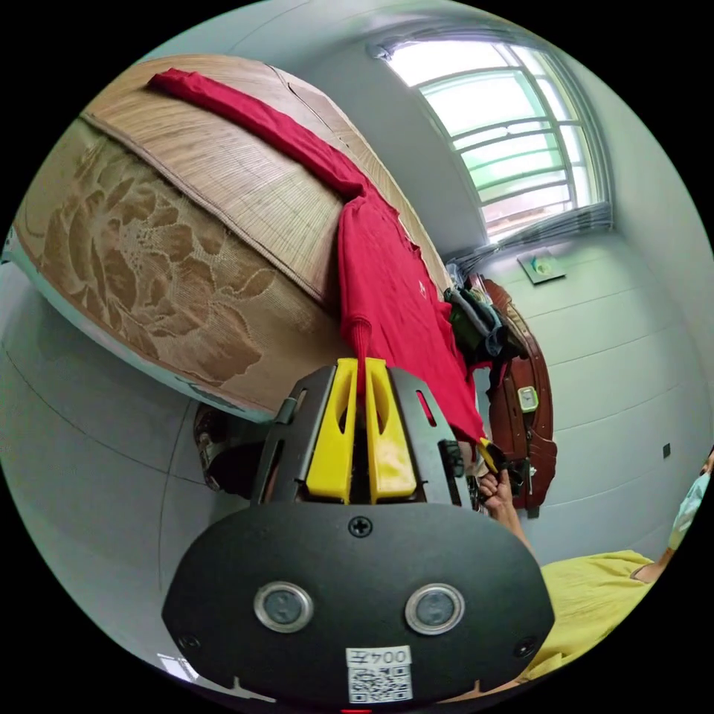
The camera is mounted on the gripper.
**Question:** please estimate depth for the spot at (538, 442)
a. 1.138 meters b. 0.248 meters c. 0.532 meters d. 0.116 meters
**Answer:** a.

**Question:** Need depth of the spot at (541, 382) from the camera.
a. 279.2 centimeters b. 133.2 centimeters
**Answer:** b.

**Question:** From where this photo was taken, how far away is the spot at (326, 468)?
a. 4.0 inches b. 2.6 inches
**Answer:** b.

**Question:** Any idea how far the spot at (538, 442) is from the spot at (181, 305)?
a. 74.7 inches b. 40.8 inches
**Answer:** a.

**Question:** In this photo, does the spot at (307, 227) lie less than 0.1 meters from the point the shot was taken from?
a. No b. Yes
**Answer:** a.

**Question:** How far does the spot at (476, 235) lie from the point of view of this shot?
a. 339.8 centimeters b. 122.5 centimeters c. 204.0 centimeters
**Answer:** c.

